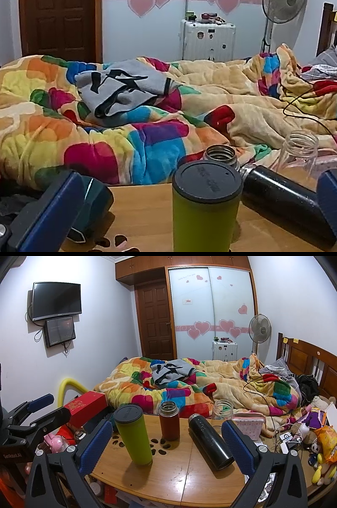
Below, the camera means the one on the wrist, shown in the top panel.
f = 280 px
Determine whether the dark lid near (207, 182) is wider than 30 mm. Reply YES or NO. YES
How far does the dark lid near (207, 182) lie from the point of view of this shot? 247 mm
